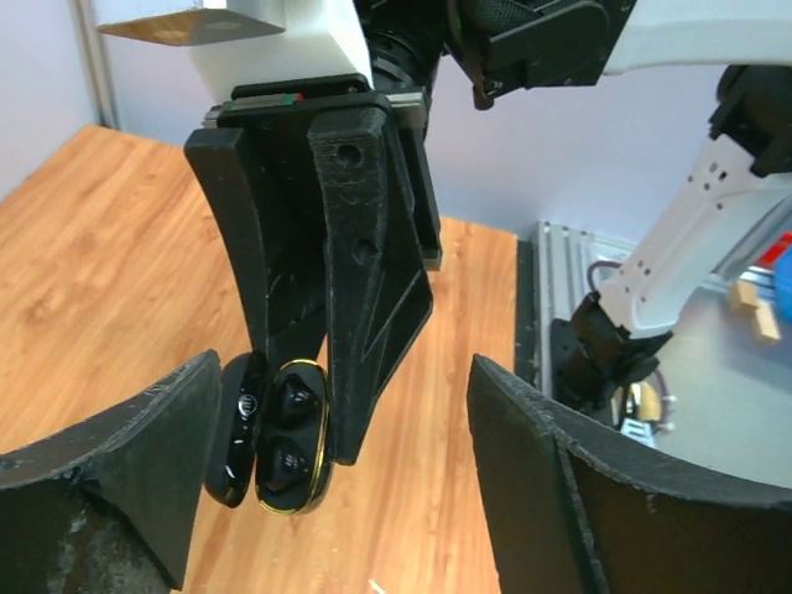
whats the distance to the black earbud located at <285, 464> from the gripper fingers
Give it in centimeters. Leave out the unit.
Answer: 5.0
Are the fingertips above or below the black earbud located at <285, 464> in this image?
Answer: above
